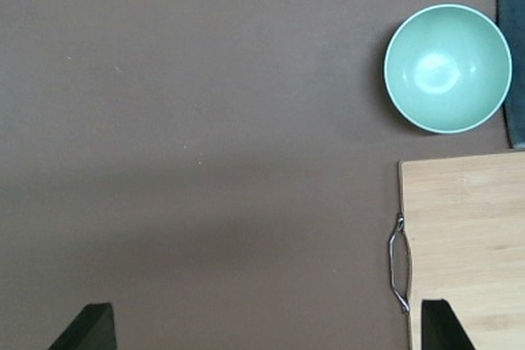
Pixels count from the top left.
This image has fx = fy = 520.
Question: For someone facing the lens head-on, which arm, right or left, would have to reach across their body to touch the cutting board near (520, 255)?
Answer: Right

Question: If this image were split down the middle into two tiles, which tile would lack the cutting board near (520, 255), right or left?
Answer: Left

